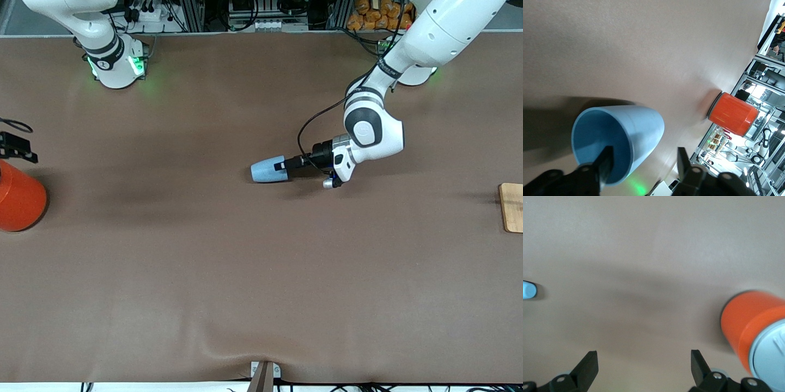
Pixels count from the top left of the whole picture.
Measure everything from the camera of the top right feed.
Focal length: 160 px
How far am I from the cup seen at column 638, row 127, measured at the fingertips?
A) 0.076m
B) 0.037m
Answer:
B
